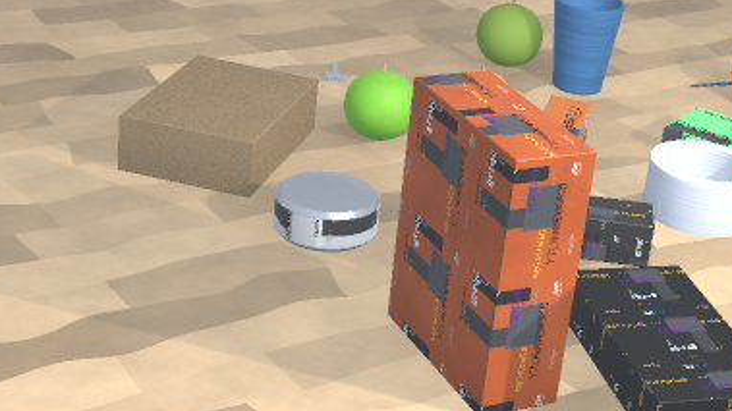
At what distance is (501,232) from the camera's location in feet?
3.280

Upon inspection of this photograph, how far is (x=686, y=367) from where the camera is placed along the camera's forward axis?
106.7 cm

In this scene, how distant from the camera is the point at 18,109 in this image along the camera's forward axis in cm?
145.4

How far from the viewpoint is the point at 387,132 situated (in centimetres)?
143.8

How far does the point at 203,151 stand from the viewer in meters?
1.324

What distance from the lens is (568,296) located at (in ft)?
3.416

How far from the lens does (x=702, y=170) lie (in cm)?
140.9

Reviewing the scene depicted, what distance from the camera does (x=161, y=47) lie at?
163.0 centimetres

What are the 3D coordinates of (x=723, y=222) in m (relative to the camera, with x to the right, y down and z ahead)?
(0.310, 0.016, 1.335)

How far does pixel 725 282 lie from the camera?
1.264 meters
